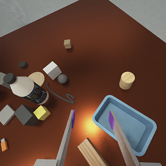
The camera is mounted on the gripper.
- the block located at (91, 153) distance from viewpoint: 298 mm
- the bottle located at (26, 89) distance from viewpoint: 332 mm
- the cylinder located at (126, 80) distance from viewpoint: 352 mm
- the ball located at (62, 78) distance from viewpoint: 430 mm
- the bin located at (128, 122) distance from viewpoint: 348 mm
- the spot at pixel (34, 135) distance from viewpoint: 391 mm
